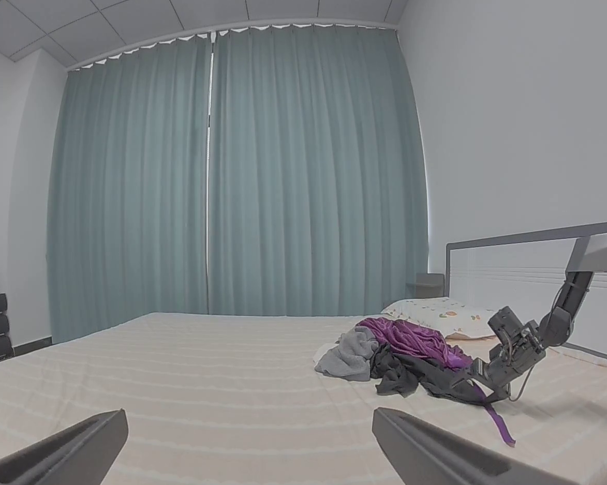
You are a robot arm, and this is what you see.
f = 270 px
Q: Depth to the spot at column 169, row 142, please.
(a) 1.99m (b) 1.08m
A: a
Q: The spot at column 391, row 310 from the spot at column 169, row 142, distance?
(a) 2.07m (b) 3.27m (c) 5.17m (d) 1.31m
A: a
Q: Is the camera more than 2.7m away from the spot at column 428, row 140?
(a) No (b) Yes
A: a
